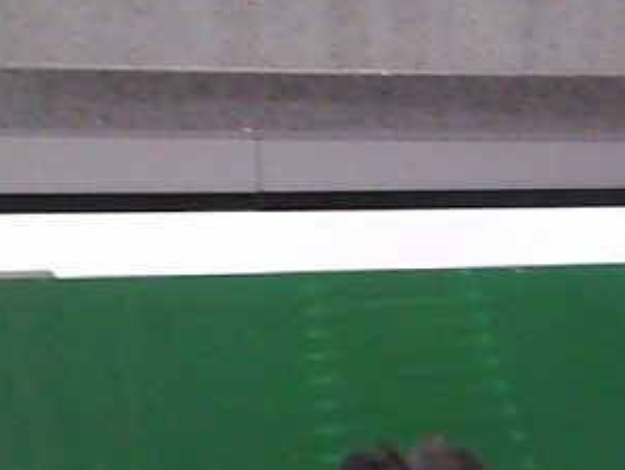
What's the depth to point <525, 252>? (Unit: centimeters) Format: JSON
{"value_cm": 61.5}
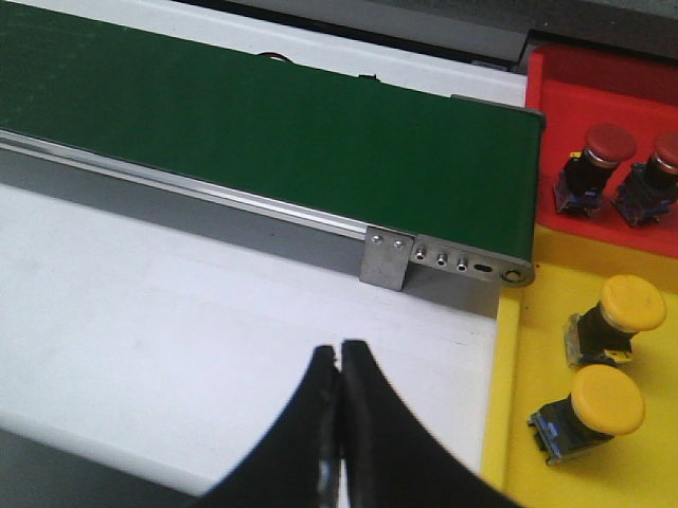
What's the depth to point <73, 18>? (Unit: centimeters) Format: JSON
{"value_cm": 47.6}
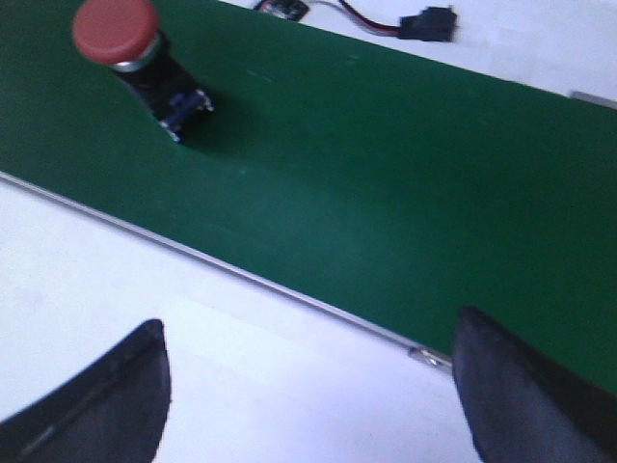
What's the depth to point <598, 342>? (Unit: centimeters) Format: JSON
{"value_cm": 21.9}
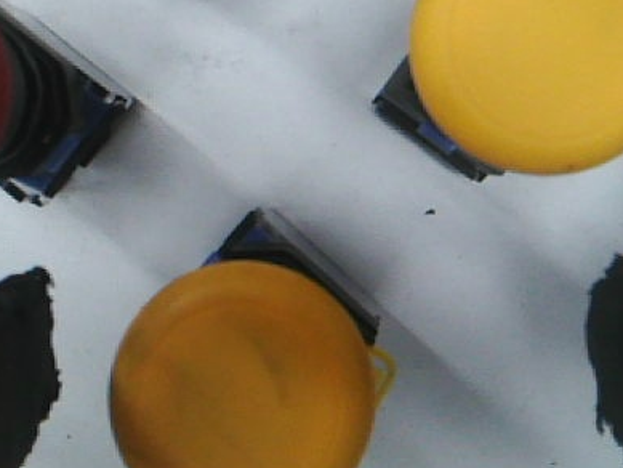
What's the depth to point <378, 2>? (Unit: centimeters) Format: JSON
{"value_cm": 17.9}
